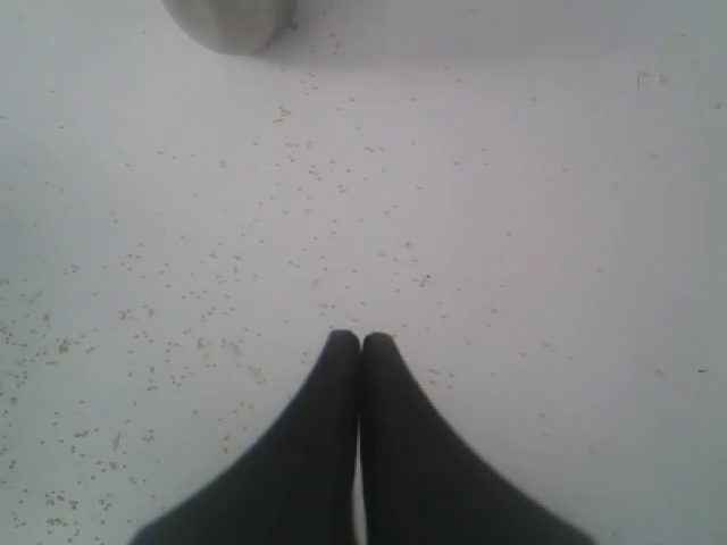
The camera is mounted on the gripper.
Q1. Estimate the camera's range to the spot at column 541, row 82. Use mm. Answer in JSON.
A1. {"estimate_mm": 324}

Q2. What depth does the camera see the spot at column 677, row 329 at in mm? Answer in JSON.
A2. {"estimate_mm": 288}

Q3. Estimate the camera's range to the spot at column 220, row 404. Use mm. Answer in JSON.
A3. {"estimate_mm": 306}

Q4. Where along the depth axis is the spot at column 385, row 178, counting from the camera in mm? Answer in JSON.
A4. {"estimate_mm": 322}

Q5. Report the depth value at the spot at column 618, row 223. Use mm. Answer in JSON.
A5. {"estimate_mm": 302}

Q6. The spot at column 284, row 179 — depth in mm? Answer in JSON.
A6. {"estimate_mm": 329}

